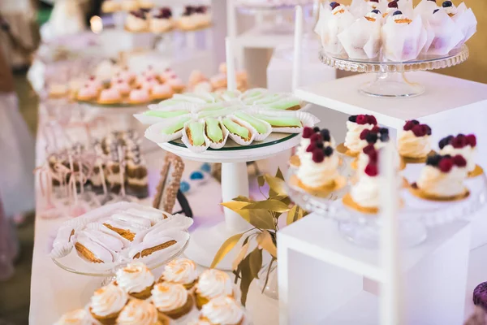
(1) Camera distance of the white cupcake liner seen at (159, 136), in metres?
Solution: 1.730
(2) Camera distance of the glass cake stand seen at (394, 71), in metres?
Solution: 1.717
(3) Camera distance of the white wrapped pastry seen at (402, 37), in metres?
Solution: 1.674
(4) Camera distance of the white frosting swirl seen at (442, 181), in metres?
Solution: 1.386
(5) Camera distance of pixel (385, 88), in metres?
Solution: 1.830
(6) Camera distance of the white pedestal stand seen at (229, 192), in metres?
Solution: 1.909
